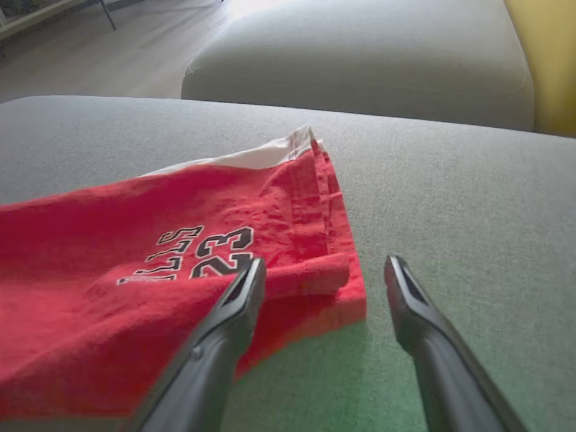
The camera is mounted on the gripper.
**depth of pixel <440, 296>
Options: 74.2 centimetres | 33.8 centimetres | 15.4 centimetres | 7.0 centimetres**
15.4 centimetres

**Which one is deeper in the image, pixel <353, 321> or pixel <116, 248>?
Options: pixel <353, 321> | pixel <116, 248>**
pixel <116, 248>

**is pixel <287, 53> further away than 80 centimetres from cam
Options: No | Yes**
No

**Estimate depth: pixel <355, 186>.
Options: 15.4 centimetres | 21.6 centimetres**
21.6 centimetres

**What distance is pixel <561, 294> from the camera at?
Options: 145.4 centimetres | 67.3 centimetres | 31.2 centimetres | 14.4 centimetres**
14.4 centimetres

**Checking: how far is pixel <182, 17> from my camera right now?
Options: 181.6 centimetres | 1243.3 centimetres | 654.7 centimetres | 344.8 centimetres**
181.6 centimetres

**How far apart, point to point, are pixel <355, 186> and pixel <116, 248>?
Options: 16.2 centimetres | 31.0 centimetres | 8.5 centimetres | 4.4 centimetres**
16.2 centimetres

